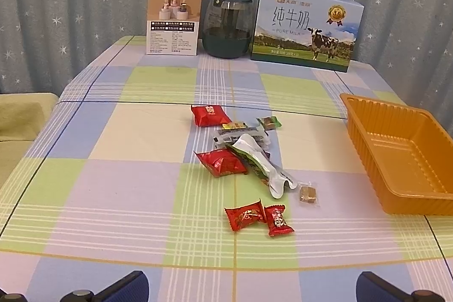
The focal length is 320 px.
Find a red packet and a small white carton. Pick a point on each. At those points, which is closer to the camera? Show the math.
Red packet: pixel (222, 163), depth ~ 42.3 cm
Small white carton: pixel (174, 19), depth ~ 68.5 cm
Compare the depths: 42.3 < 68.5
Answer: red packet
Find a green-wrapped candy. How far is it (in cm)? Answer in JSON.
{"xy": [270, 122], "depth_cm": 54.6}
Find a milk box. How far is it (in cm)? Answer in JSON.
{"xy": [306, 28], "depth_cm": 73.2}
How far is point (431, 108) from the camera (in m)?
1.213
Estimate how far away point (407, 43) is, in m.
0.945
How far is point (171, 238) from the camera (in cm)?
35.7
